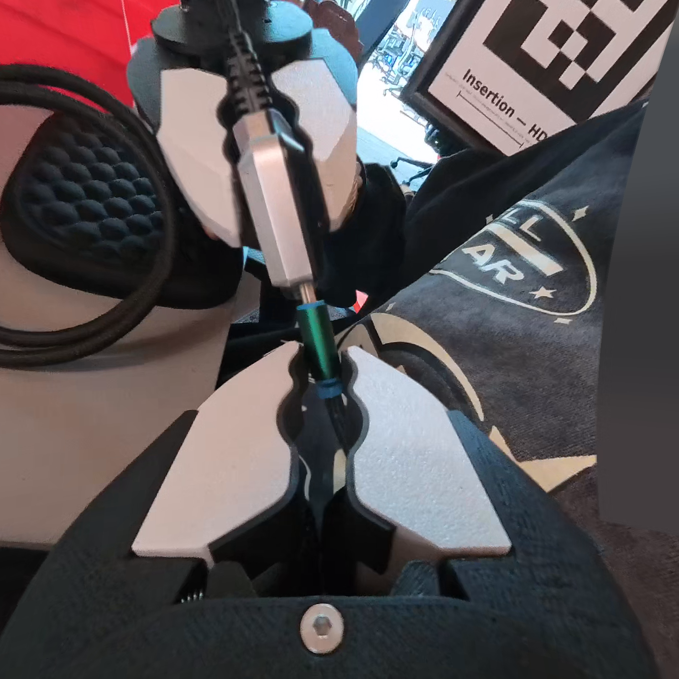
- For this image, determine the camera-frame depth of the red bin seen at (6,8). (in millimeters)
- Maybe 245 millimeters.
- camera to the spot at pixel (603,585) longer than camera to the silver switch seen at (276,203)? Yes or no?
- no
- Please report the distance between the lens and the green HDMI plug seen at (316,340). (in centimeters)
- Its depth is about 12.4 centimeters.
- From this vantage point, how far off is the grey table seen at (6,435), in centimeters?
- Its depth is about 12.6 centimeters.
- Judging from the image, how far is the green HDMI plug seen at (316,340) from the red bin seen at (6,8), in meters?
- Looks like 0.313 meters.
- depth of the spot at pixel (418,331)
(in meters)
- Maybe 0.192 meters.
